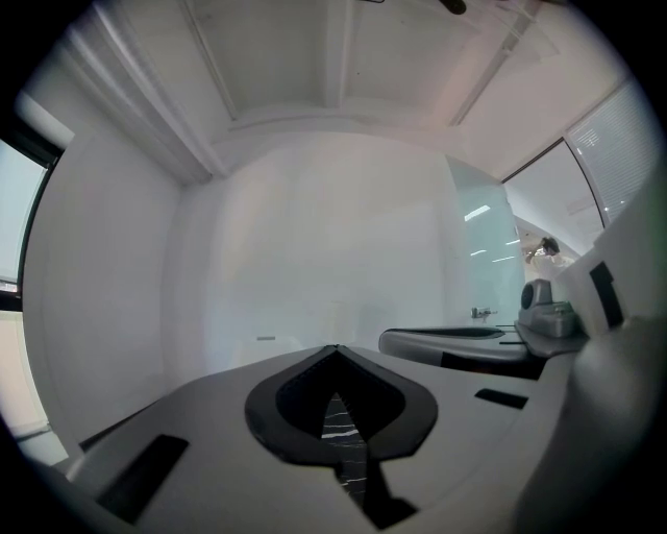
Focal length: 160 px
Distance from point 272,287 to point 277,210, in cm? -> 52.7
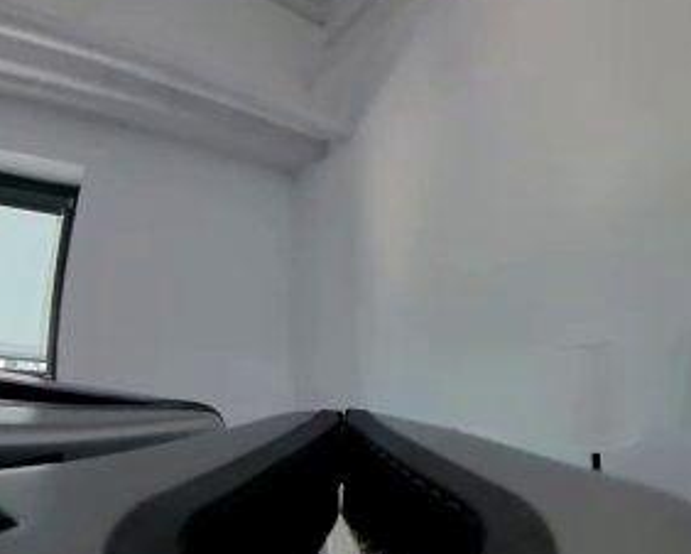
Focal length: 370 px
Distance from point 84,15 to point 273,160, in cm? -> 116.9
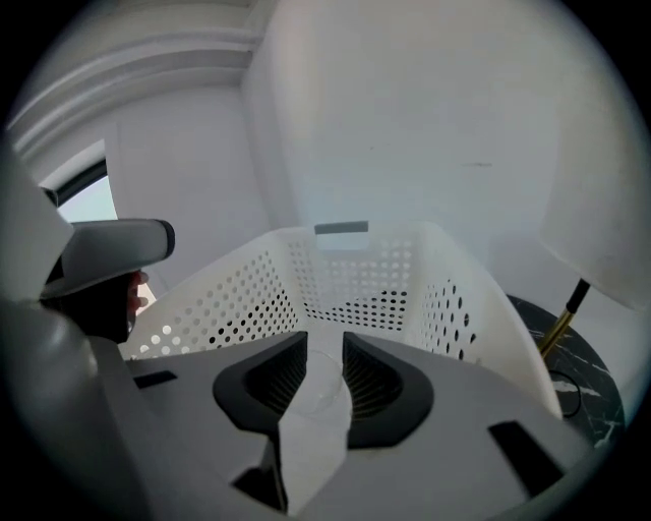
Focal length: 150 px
Distance from point 283,250 to point 271,162, in cm? -> 83.4
